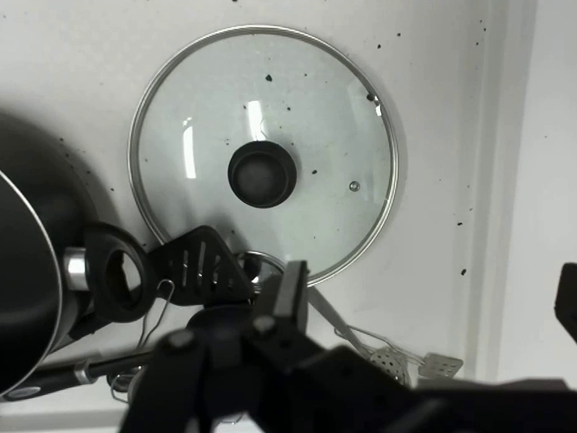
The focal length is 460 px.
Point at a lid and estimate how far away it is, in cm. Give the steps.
Pixel: (272, 132)
Endpoints: (138, 110), (395, 183)
Size in the image = sqrt((395 - 138)^2 + (183 - 110)^2) = 267 px
Real size: about 24.1 cm
Depth = focal length * real size / size in the image = 460 * 24.1 / 267 = 41.5 cm
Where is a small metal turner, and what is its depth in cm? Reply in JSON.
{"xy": [441, 366], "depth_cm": 50.0}
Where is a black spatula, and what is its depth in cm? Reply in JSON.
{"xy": [197, 269], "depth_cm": 42.4}
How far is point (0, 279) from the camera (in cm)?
43.9
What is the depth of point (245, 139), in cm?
42.0
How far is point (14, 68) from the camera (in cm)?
39.4
